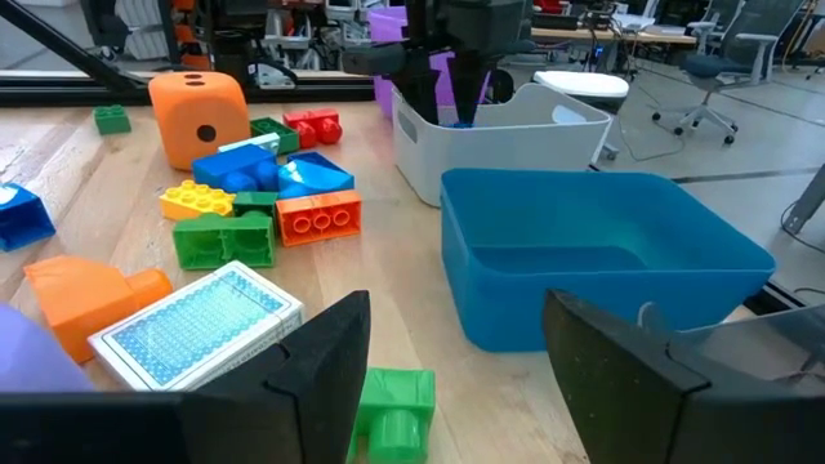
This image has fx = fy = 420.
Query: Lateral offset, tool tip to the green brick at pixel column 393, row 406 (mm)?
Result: My estimate is 20 mm to the left.
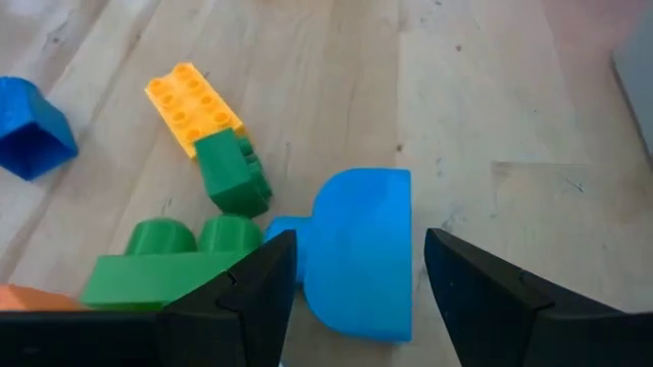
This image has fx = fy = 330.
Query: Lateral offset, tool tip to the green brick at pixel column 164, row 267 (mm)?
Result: My estimate is 71 mm to the left.
